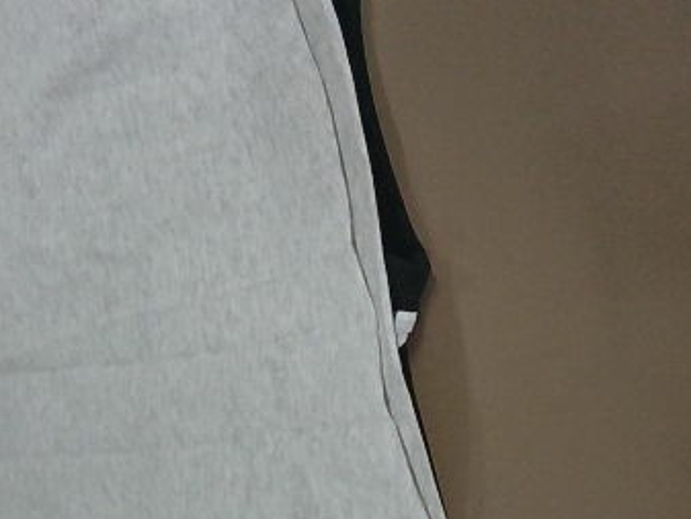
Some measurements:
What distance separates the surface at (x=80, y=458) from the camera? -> I'd estimate 46.1 centimeters.
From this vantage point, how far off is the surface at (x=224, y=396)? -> 42.0 centimeters or so.
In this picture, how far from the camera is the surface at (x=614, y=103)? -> Maybe 33.9 centimeters.
